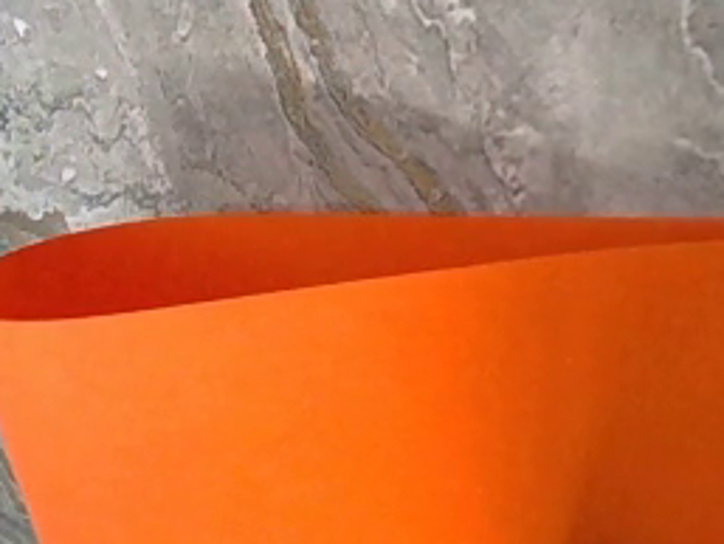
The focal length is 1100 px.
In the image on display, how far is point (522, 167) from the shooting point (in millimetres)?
90

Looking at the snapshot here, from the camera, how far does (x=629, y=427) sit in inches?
3.24

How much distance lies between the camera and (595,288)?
0.081 m

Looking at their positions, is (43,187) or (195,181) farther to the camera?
(43,187)

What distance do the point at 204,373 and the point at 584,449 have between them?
0.119 feet

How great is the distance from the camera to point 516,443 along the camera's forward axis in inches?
3.47

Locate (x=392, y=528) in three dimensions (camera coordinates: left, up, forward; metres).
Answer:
(-0.003, -0.022, 0.098)

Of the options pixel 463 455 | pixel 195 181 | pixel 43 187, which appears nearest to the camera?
pixel 463 455

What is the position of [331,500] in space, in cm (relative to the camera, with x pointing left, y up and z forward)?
(0.2, -2.0, 10.0)

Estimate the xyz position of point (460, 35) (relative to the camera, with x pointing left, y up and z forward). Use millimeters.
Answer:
(-8, 20, 92)

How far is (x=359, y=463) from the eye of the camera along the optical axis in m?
0.097

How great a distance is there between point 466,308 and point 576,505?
18 millimetres

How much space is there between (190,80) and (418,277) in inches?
1.74

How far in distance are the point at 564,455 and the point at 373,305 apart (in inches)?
0.77

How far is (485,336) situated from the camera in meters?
0.087

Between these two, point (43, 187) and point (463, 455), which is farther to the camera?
point (43, 187)

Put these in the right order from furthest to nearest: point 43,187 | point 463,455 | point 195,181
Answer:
point 43,187 → point 195,181 → point 463,455

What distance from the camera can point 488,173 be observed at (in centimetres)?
9.3

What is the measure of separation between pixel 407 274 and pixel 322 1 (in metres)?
0.027

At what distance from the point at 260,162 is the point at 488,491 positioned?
0.043 metres

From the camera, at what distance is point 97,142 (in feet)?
0.445

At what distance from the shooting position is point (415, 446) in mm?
93

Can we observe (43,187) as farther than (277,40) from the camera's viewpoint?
Yes
